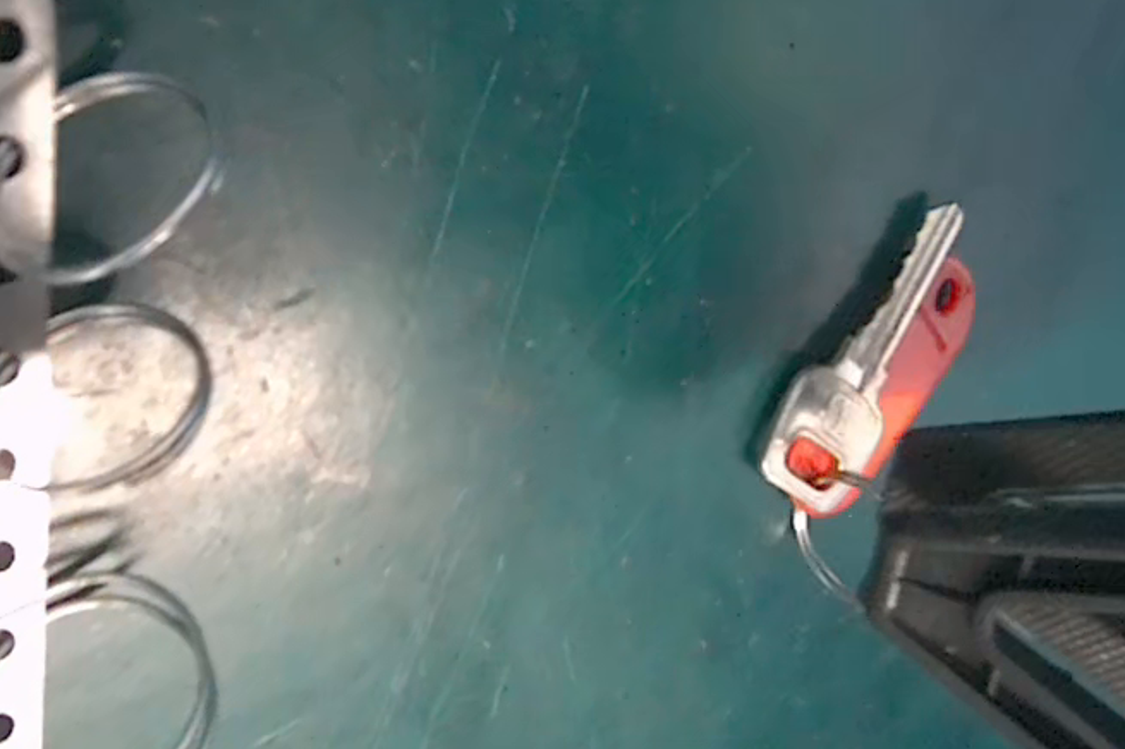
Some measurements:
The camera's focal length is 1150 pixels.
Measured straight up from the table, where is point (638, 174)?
Its height is 0.0 centimetres.
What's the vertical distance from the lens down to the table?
The camera is at 10.9 centimetres.
